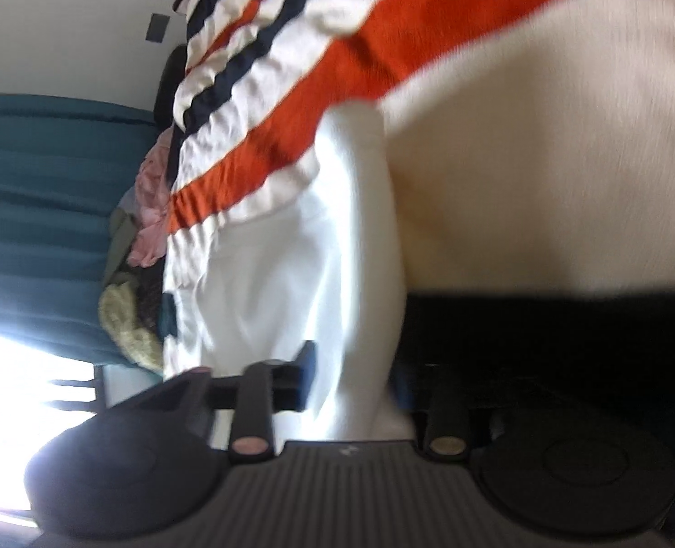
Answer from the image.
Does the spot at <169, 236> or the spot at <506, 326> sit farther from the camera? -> The spot at <169, 236>
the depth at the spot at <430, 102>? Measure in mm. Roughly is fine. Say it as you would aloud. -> One hundred forty-four millimetres
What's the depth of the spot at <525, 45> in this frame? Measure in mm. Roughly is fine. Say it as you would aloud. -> Ninety-eight millimetres
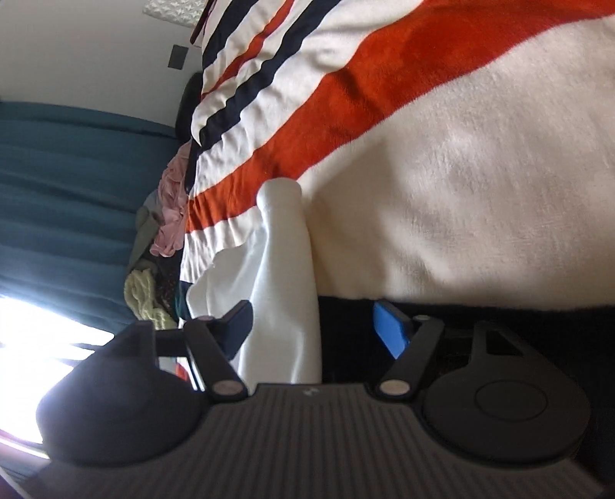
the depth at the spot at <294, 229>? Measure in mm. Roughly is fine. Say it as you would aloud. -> One hundred ninety-three millimetres
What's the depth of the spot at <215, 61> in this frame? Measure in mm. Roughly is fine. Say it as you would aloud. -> Seven hundred thirty-eight millimetres
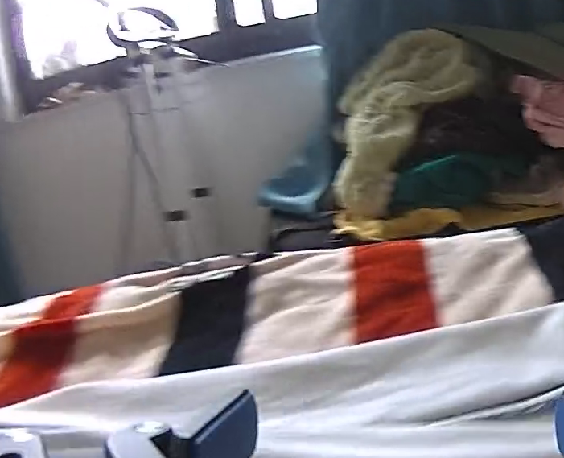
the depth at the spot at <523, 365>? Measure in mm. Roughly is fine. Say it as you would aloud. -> Four hundred sixty-seven millimetres
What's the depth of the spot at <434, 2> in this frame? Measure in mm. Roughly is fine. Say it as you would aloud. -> One thousand six hundred thirty-eight millimetres
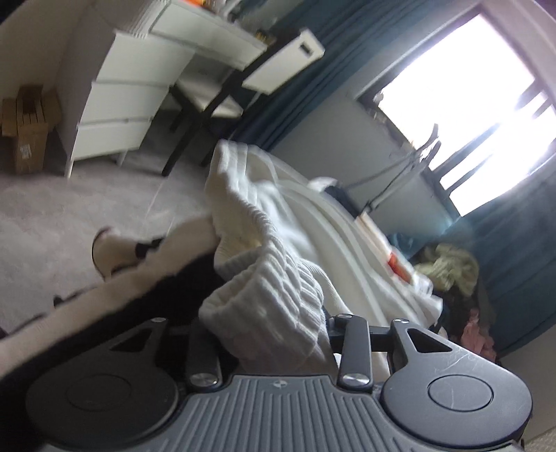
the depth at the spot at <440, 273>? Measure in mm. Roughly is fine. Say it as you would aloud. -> One thousand two hundred fifty-three millimetres
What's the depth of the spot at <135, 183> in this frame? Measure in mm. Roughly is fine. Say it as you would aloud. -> One thousand seventy-five millimetres
